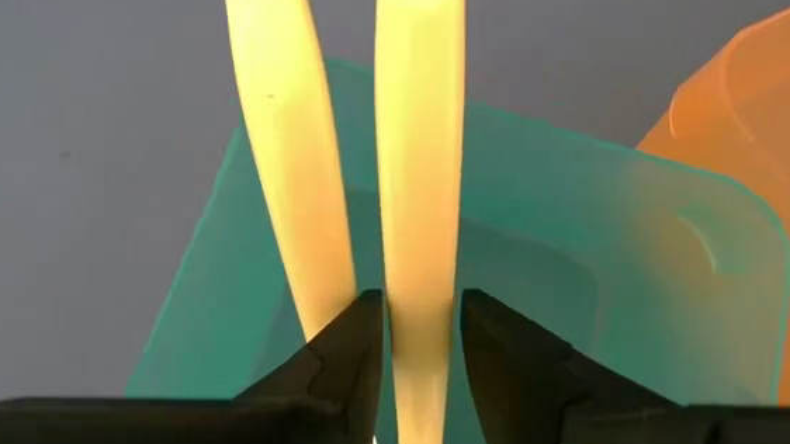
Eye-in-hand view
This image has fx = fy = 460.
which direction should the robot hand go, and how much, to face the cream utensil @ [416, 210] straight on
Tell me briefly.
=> I'd say 0.1 inches to the left and 1.2 inches up.
